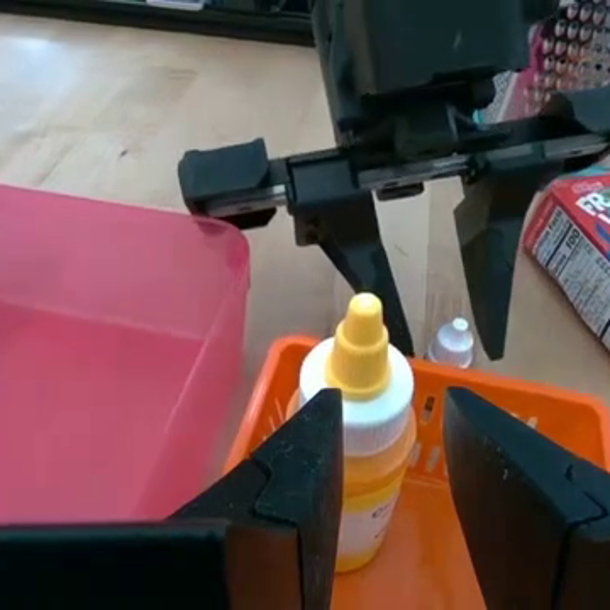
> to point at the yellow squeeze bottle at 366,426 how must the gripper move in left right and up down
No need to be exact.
0 centimeters to the left, 1 centimeter down
